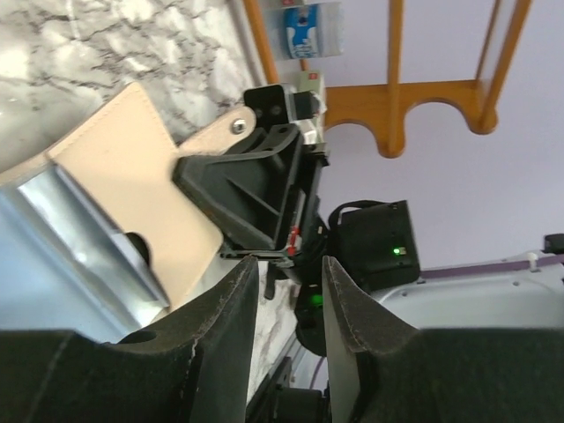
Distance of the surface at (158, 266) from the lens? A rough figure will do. 0.19 m
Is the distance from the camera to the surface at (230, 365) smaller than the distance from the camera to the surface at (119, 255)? yes
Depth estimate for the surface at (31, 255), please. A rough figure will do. 0.14 m
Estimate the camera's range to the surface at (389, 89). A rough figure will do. 0.46 m
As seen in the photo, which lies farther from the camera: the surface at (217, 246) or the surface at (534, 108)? the surface at (534, 108)
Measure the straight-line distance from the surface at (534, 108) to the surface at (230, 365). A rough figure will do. 0.76 m
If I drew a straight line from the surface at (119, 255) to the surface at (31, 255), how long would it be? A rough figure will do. 0.03 m
